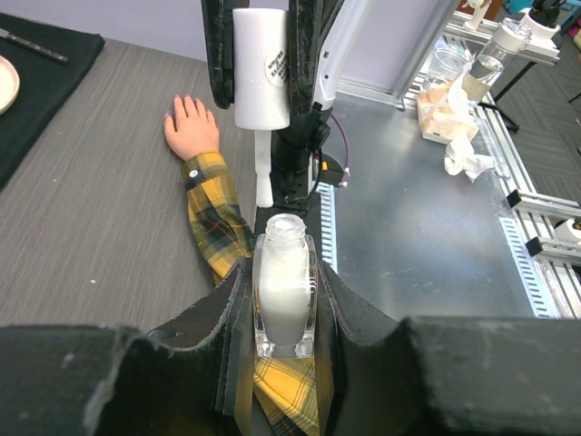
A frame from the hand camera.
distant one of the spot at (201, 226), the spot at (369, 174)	spot at (369, 174)
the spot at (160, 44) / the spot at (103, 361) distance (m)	0.852
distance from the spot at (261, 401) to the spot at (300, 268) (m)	0.337
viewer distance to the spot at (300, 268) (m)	0.112
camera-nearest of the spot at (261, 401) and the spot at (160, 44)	spot at (261, 401)
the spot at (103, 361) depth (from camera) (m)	0.032
